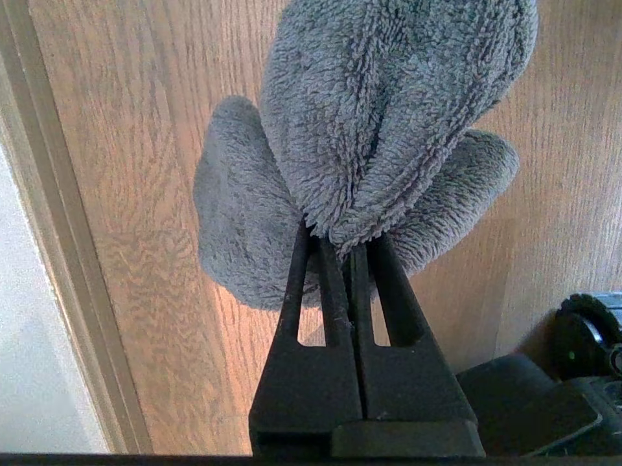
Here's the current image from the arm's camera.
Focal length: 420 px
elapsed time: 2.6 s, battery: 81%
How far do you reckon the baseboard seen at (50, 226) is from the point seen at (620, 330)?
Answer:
From the baseboard seen at (50, 226) to the point seen at (620, 330) it is 57.7 cm.
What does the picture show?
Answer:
A black gripper pinches a fluffy grey cloth above a wood-grain floor, with a pale wall at the left and black equipment at the lower right.
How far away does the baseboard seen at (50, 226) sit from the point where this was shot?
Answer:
The baseboard seen at (50, 226) is at a depth of 42.3 cm.
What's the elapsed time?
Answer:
2.6 s
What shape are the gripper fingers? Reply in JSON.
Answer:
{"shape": "long and tapered"}
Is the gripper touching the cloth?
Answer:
Yes, it's pinching it.
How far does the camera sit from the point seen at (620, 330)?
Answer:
The point seen at (620, 330) has a depth from the camera of 41.4 cm.
